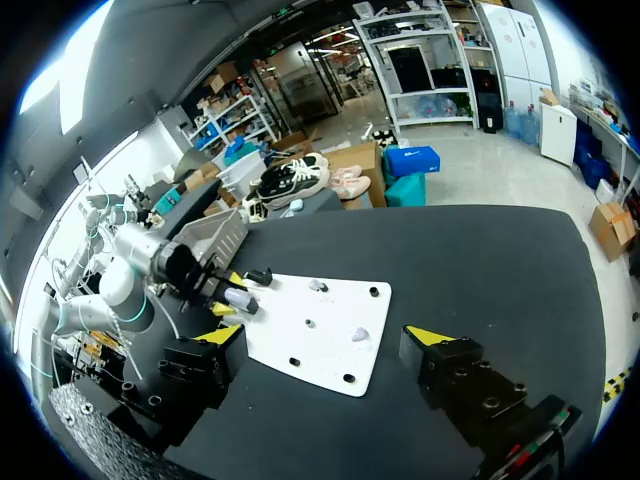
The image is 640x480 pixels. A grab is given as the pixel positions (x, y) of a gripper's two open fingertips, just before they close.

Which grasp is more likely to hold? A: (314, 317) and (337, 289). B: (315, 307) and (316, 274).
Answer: B

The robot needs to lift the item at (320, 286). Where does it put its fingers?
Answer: [[316, 299], [321, 279]]

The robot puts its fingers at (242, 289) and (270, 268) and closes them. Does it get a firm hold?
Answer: Yes

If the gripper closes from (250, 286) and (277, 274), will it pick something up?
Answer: No

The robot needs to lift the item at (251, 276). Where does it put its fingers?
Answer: [[252, 291], [263, 269]]

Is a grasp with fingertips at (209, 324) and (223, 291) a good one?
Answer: Yes

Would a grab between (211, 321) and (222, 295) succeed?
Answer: Yes

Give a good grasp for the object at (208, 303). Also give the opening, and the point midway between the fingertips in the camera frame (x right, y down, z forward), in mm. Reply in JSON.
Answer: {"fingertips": [[213, 319], [222, 298]], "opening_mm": 43, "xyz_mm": [-192, 105, 337]}

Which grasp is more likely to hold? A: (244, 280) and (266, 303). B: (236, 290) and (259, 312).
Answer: B

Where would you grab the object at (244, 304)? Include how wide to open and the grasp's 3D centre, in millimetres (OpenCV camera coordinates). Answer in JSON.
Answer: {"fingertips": [[247, 315], [255, 294]], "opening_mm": 41, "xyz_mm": [-123, 91, 336]}

